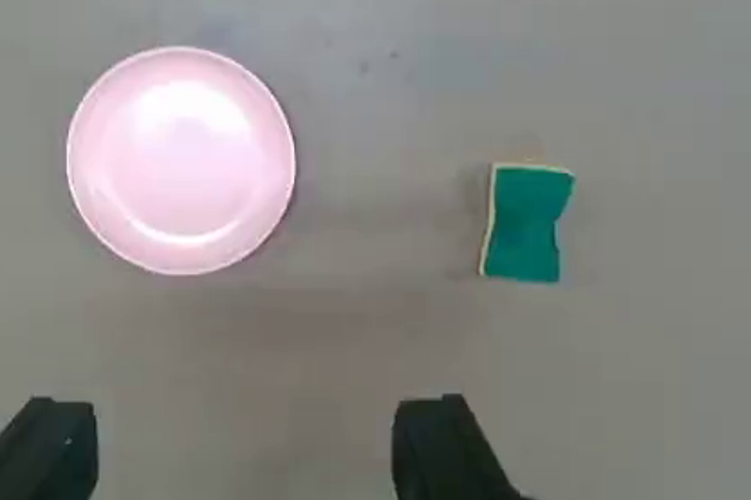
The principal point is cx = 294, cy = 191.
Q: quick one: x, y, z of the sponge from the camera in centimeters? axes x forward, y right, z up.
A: (61.2, 20.5, -0.2)
